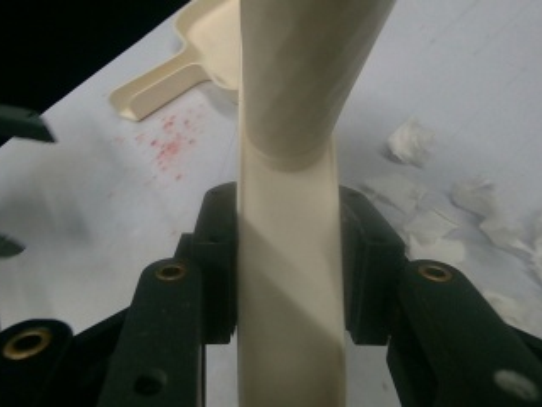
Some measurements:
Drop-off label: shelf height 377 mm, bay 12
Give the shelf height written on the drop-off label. 377 mm
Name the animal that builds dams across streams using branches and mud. The beaver
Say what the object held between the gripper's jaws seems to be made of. It seems to be made of smooth plastic.
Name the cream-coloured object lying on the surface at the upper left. It looks like a dustpan with a short handle.
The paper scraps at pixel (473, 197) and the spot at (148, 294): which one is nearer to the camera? spot at (148, 294)
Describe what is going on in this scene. A dark gripper is holding a cream-coloured plastic item above a pale surface. Crumpled white pieces lie on the right, and there are reddish specks on the left. Another cream item with a handle rests near the top.
